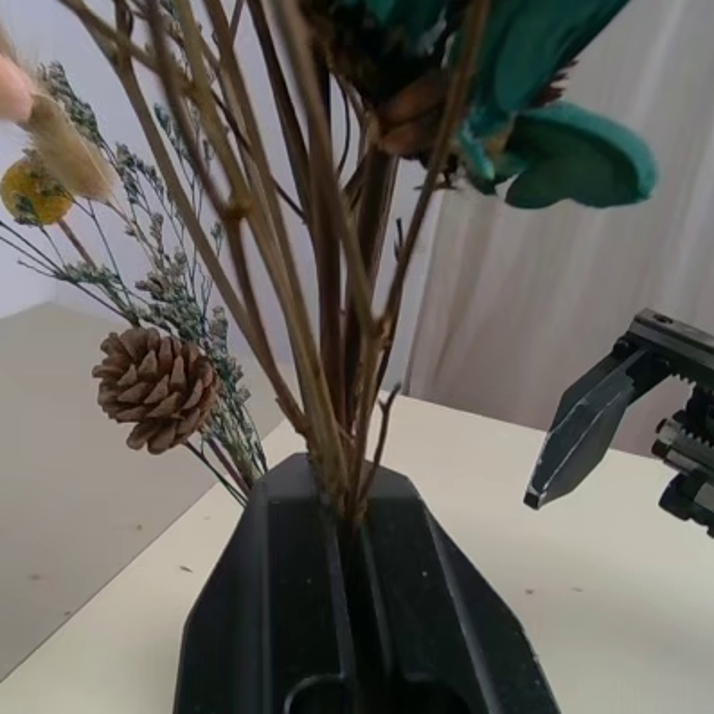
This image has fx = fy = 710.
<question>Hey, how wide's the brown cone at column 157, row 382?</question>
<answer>To grasp the brown cone at column 157, row 382, the gripper must open about 0.033m.</answer>
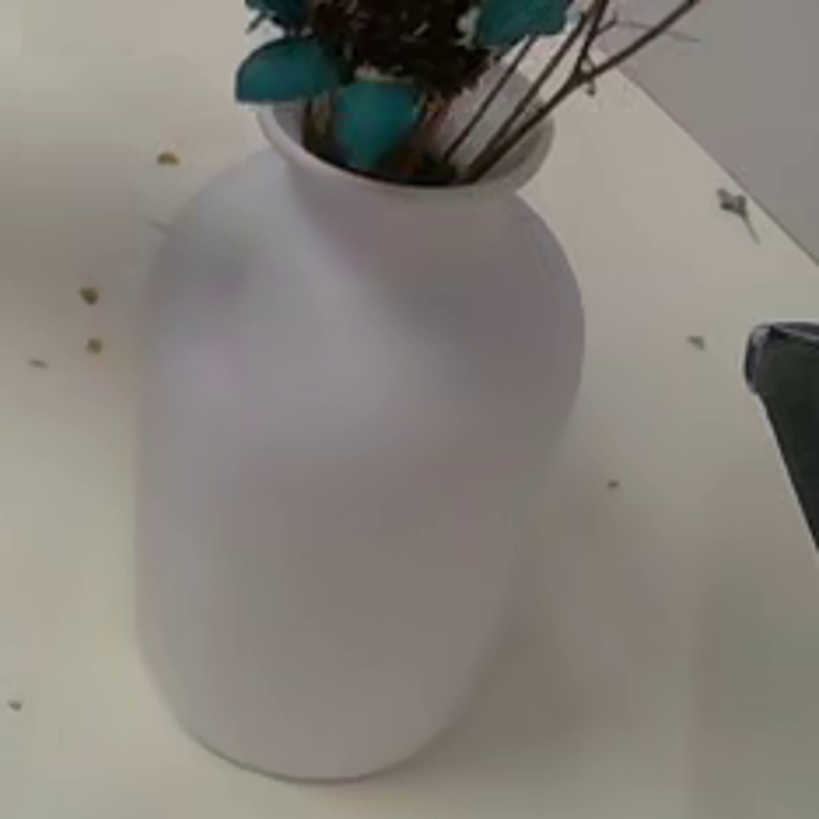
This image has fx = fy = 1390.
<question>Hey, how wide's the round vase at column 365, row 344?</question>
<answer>To grasp the round vase at column 365, row 344, the gripper must open about 0.073m.</answer>
